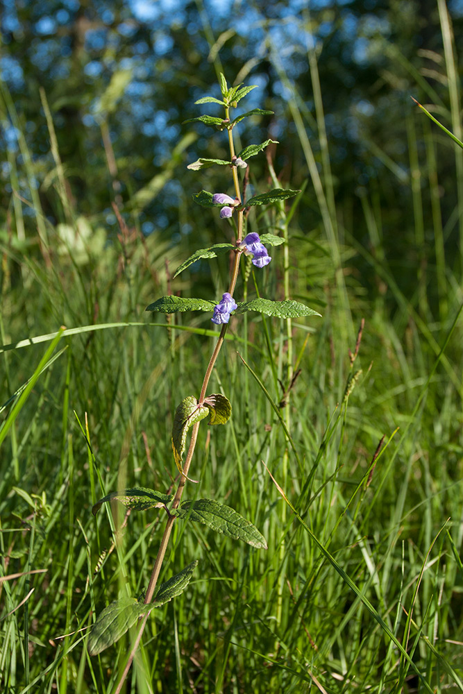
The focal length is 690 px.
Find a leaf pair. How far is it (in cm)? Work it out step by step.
Pixel: (192, 513)
Edge pixels: (105, 496), (261, 534)
Size in the image = sqrt((261 - 105)**2 + (534 - 496)**2) = 161 px
True size ~ 7.3 cm
Depth = focal length * true size / size in the image = 690 * 7.3 / 161 = 31.3 cm
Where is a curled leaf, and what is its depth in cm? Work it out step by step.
Pixel: (184, 425)
Edge pixels: (179, 471), (194, 397)
Size in the image = sqrt((194 - 179)**2 + (471 - 397)**2) = 76 px
True size ~ 3.5 cm
Depth = focal length * true size / size in the image = 690 * 3.5 / 76 = 31.8 cm
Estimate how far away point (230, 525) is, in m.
0.308
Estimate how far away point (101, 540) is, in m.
0.422
